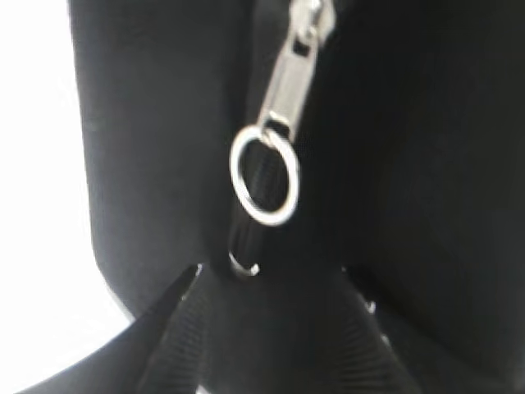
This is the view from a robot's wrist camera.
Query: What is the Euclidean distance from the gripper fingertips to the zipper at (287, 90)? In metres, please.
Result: 0.060
